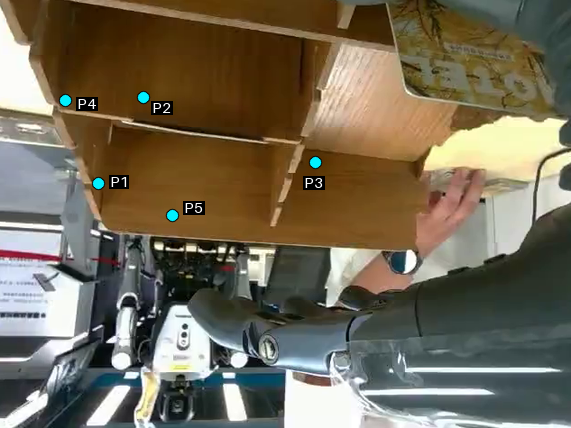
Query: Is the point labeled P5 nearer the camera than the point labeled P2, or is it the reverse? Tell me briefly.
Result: The point labeled P2 is nearer the lens.
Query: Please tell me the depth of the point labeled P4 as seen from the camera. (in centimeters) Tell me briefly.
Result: That's 16.7 cm.
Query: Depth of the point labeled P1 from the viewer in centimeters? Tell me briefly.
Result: Roughly 22.6 cm.
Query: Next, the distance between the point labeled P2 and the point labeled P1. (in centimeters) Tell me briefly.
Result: Close to 7.7 cm.
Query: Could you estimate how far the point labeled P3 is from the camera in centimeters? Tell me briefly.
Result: Approximately 25.2 cm.
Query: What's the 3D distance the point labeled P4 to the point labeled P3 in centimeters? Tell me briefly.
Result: I get 14.1 cm.
